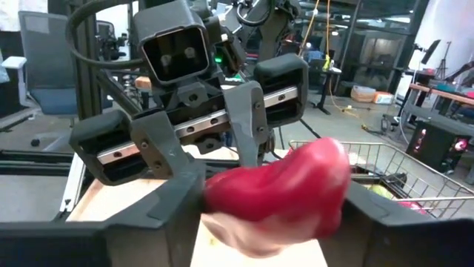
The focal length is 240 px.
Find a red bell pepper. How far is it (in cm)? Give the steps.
Position in the image: (274, 202)
Opposite edges: (267, 165), (294, 242)
Size in pixels = √((294 − 267)² + (242 − 165)²) = 82 px
Actual size ≈ 2.5 cm
Distance = focal length × actual size ÷ size in pixels = 240 × 2.5 ÷ 82 = 7.3 cm
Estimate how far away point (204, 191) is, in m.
0.094
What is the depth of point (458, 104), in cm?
302.2
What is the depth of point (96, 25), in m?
0.435
